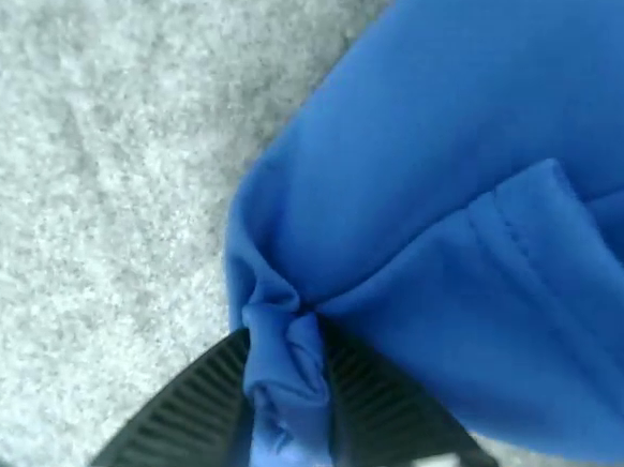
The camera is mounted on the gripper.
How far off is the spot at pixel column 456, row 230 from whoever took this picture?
0.106 m.

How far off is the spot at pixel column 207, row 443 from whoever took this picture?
0.084 m.

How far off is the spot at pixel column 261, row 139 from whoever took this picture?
0.110 m.

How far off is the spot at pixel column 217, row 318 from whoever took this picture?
0.126 m.

